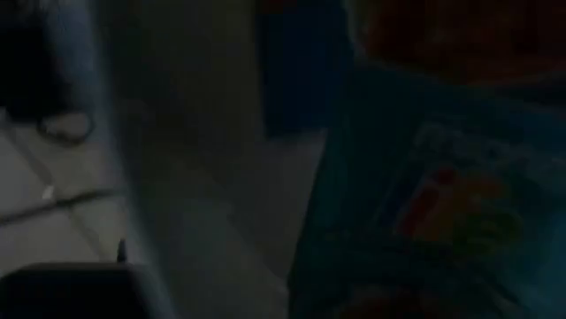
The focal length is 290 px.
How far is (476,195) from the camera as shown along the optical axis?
0.181ft

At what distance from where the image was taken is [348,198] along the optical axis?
0.07m
